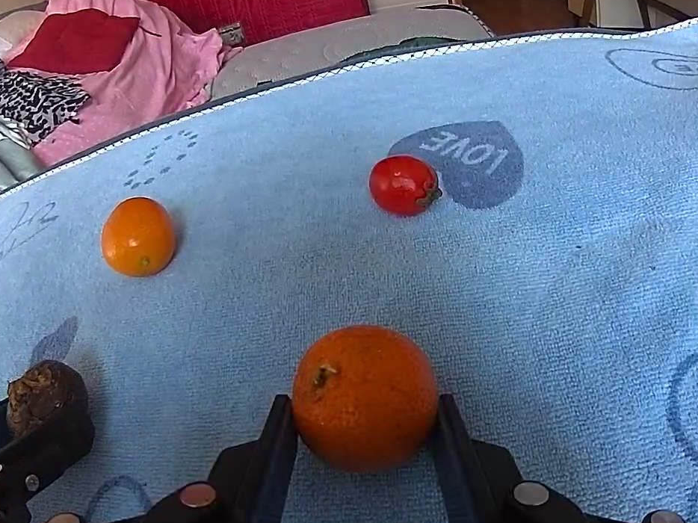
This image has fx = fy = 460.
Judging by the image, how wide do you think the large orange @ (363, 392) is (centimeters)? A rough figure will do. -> Edge to edge, the large orange @ (363, 392) spans 3 cm.
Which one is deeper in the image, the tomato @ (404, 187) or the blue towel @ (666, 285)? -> Comparing the blue towel @ (666, 285) with the tomato @ (404, 187), the object at greater depth is the tomato.
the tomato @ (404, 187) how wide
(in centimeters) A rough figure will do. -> The tomato @ (404, 187) is approximately 3 cm in width.
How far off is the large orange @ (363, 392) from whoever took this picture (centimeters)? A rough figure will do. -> The range from the camera to the large orange @ (363, 392) is 10 cm.
